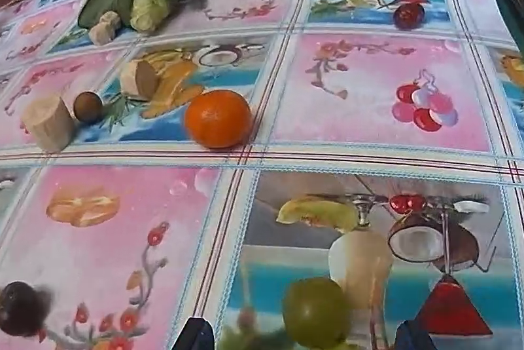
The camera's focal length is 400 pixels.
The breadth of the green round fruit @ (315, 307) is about 24 mm.
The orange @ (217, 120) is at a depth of 197 mm.
